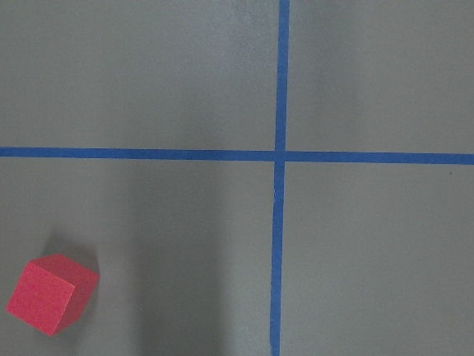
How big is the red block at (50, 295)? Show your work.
Real size ≈ 6.8 cm
Opposite edges: (34, 325), (70, 259)
Size in the image = sqrt((70 - 34)^2 + (325 - 259)^2) = 75 px
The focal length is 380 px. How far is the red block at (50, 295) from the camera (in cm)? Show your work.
Distance = focal length * real size / size in the image = 380 * 6.8 / 75 = 34.5 cm
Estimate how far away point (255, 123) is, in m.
0.371
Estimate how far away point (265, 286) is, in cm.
37.1
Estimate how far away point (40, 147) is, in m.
0.385
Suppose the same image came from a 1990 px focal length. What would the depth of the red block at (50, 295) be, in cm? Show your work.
Distance = focal length * real size / size in the image = 1990 * 6.8 / 75 = 180.4 cm
